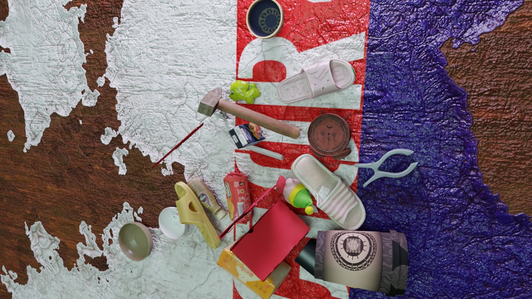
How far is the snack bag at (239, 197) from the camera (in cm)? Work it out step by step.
Edges: (234, 172), (243, 223)
True size across the line of sight ~ 17.0 cm
Size in the image = sqrt((243 - 234)**2 + (223 - 172)**2) = 52 px
Focal length ~ 380 px
Distance from the camera = focal length * true size / size in the image = 380 * 17.0 / 52 = 124.2 cm
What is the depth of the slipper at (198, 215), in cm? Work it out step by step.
Edges: (176, 182), (212, 249)
True size across the line of sight ~ 25.5 cm
Size in the image = sqrt((212 - 176)**2 + (249 - 182)**2) = 76 px
Distance from the camera = focal length * true size / size in the image = 380 * 25.5 / 76 = 127.5 cm
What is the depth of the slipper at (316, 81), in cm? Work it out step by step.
Edges: (277, 91), (353, 69)
True size across the line of sight ~ 22.5 cm
Size in the image = sqrt((353 - 277)**2 + (91 - 69)**2) = 79 px
Distance from the camera = focal length * true size / size in the image = 380 * 22.5 / 79 = 108.2 cm
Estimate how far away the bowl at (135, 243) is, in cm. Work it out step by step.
Edges: (135, 221), (135, 261)
True size across the line of sight ~ 15.0 cm
Size in the image = 261 - 221 = 40 px
Distance from the camera = focal length * true size / size in the image = 380 * 15.0 / 40 = 142.5 cm
